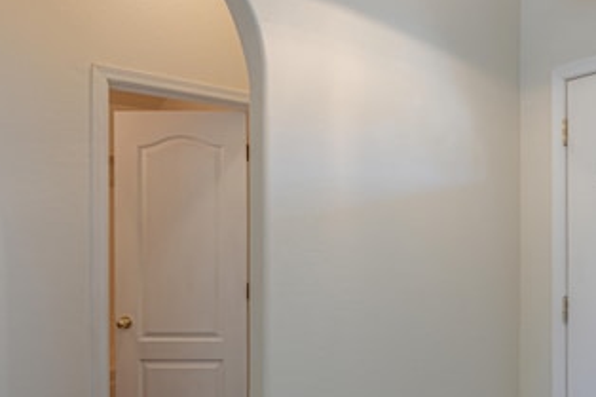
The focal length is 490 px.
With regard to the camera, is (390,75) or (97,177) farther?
(97,177)

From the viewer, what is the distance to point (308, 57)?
1609mm

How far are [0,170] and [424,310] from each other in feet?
5.77

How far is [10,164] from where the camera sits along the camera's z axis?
88.1 inches

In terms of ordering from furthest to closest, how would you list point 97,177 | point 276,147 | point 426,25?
point 97,177 > point 426,25 > point 276,147

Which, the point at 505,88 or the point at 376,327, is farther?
the point at 505,88

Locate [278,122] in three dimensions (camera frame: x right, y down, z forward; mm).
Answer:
(-44, -230, 1554)

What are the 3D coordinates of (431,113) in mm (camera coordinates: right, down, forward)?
(529, -332, 1858)

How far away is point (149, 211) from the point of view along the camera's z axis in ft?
9.28

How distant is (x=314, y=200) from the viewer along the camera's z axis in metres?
1.60

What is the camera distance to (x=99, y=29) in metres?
2.40

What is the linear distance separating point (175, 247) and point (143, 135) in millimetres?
621

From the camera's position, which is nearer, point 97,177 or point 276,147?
point 276,147

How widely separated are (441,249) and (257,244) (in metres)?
0.75

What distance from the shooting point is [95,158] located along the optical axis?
2.36 m

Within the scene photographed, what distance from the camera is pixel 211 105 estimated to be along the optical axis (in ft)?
8.89

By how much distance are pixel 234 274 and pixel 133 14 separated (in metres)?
1.35

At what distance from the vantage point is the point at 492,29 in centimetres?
203

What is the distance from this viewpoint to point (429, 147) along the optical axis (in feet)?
6.06

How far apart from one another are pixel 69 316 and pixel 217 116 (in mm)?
1200

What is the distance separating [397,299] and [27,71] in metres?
1.76

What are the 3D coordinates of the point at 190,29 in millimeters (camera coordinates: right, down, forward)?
(-487, -821, 2586)

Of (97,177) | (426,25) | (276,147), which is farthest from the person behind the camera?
(97,177)
